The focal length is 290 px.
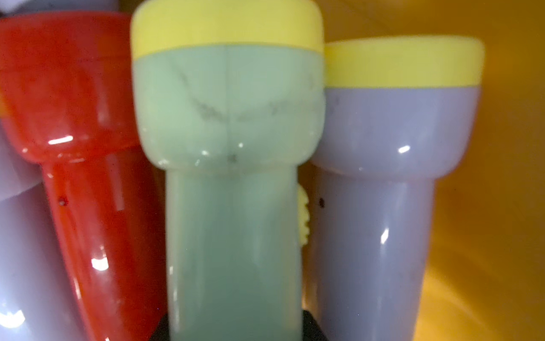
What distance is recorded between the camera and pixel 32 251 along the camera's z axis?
0.274 feet

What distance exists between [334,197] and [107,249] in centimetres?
6.6

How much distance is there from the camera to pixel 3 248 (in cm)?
7.8

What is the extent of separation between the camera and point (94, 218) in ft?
0.241

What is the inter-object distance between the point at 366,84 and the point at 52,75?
74 mm

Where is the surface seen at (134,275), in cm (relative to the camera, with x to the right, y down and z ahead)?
(-4.1, 2.9, 8.1)

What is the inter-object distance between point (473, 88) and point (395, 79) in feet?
0.069

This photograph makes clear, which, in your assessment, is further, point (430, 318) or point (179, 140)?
point (430, 318)

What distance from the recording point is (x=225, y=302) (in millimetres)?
67

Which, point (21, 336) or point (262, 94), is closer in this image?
point (262, 94)

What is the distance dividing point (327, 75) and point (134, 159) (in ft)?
0.181

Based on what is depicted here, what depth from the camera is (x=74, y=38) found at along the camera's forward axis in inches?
2.31

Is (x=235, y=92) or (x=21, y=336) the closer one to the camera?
(x=235, y=92)

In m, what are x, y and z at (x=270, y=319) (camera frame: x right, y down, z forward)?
(-0.001, 0.033, 0.070)

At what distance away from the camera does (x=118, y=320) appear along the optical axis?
0.083 m

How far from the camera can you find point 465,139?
8.0cm

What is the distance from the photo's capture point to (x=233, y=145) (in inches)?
2.37
